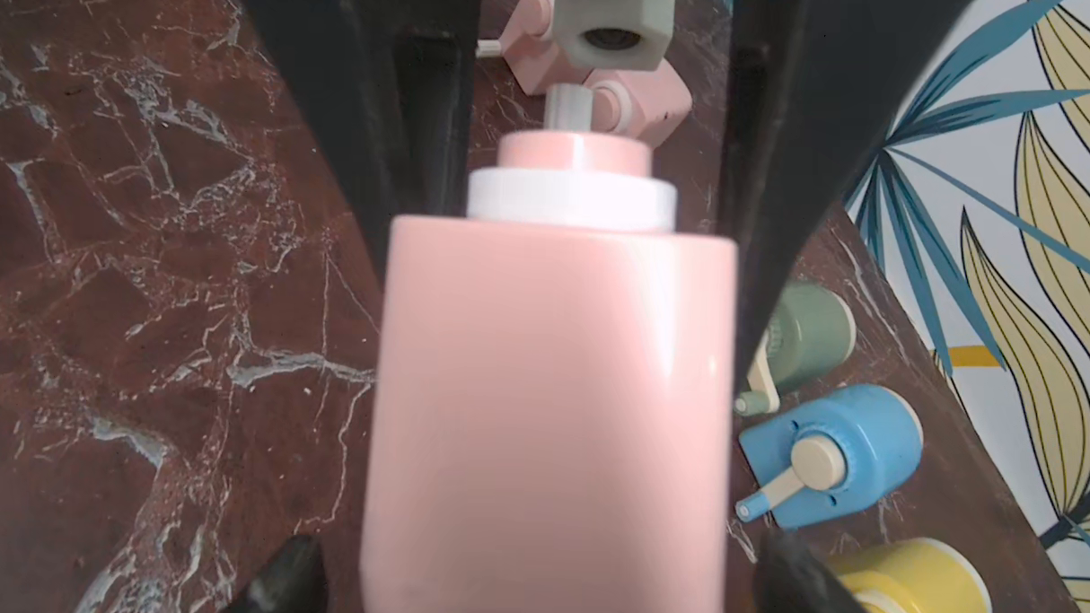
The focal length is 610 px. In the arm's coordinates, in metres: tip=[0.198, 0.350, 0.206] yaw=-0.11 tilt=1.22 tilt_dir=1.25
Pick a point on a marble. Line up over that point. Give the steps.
Marble: at (101, 389)
Where the gripper would land: (542, 563)
Error right in the image ≈ -0.093 m
Error up in the image ≈ 0.084 m
Image right, in the arm's axes = (cos(yaw), sin(yaw)) = (cos(-0.11), sin(-0.11)) = (0.994, -0.110)
Image up, in the arm's axes = (-sin(yaw), cos(yaw)) = (0.110, 0.994)
Move = error right * image right + error up * image up = -0.093 * (0.994, -0.110) + 0.084 * (0.110, 0.994) = (-0.083, 0.094) m
New position = tip + move = (0.198, 0.350) + (-0.083, 0.094) = (0.115, 0.444) m
Length of the move = sqrt((-0.083)^2 + 0.094^2) = 0.125 m
Lined up before moving (within 0.02 m)? 0.125 >= 0.02, so no
